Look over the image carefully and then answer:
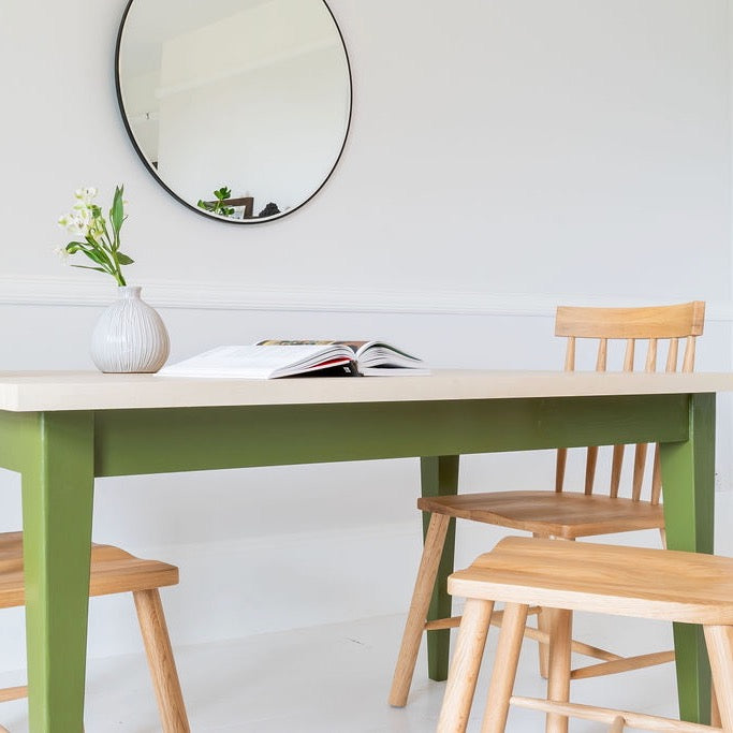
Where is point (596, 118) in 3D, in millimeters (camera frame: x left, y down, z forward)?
(-752, -812, 3332)

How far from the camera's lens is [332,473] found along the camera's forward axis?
9.21 feet

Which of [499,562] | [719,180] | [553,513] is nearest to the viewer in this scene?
[499,562]

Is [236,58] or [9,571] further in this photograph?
[236,58]

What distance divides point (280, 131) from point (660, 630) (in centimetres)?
167

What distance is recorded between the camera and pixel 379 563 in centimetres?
286

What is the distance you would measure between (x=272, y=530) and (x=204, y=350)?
1.69ft

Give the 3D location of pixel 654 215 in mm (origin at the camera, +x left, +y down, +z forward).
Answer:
(-985, -518, 3484)

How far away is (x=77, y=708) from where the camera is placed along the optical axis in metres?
1.15

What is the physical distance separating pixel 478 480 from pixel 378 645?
697mm

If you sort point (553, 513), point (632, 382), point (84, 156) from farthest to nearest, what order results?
1. point (84, 156)
2. point (553, 513)
3. point (632, 382)

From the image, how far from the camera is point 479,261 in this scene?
307 centimetres

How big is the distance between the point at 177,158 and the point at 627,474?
1.80 meters

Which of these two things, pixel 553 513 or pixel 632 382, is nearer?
pixel 632 382

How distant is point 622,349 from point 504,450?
2062 millimetres

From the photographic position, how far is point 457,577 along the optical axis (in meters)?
1.17

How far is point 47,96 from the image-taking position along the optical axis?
7.84 feet

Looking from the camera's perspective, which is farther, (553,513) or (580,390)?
(553,513)

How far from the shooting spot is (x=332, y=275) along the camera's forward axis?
9.17 ft

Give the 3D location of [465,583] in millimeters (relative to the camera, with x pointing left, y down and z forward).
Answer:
(-112, 247, 1157)

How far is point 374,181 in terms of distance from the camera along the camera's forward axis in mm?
2871

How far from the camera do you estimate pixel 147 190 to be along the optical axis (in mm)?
2520

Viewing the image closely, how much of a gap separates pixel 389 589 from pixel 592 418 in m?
1.44
